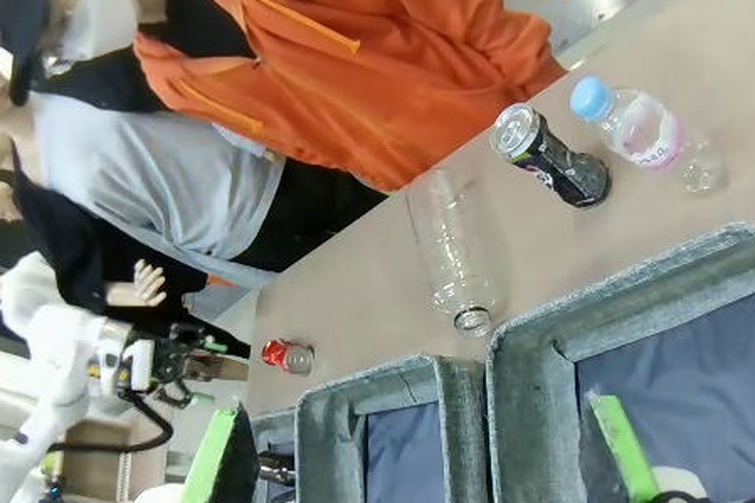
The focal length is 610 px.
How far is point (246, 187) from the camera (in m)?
1.271
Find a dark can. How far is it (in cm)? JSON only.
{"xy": [522, 137], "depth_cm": 55.4}
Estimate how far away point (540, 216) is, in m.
0.683
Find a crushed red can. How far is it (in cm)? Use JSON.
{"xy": [293, 355], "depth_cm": 104.6}
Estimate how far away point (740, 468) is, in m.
0.415
